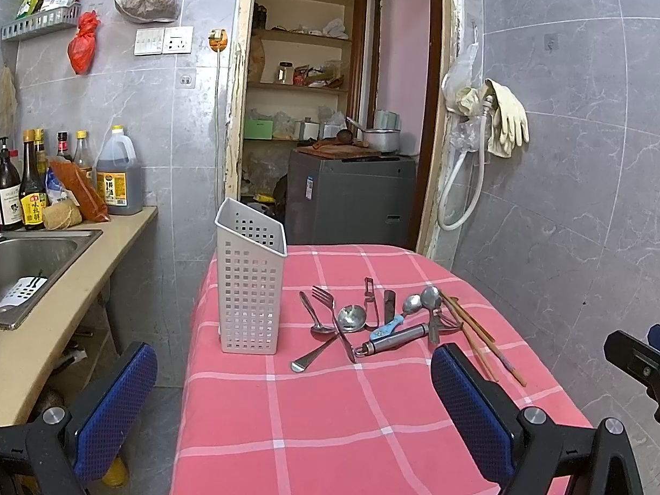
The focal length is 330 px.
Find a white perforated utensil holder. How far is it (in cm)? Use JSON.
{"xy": [256, 313], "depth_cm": 37.8}
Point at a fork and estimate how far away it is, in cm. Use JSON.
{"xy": [319, 293], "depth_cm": 55.6}
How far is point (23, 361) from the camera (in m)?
0.29
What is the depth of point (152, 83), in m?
0.81
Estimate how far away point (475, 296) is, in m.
0.54
